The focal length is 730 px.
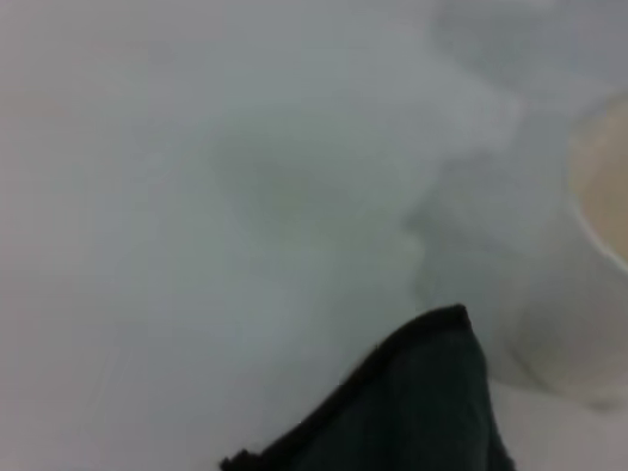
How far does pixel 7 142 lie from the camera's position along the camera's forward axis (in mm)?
285

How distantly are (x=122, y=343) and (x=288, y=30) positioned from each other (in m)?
0.17

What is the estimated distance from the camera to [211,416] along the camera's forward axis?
228mm

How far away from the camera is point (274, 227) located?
10.65 inches

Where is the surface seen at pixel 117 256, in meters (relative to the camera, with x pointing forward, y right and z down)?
(0.259, -0.070, 0.007)

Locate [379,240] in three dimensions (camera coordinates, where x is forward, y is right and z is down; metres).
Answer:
(0.270, 0.024, 0.002)

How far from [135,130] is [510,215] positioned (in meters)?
0.15

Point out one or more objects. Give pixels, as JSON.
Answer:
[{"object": "white cup", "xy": [623, 263]}, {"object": "rag", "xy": [395, 453]}]

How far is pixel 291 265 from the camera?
10.29 inches

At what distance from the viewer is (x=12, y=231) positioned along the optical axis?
0.26m

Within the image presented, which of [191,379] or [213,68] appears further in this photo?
[213,68]

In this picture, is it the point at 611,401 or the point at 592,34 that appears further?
the point at 592,34

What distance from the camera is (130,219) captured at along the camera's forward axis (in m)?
0.27

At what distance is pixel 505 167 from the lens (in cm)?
29.4

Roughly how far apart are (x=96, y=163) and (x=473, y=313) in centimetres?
15.3

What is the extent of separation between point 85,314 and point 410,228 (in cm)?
12.1

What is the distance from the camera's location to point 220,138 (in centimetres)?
29.3
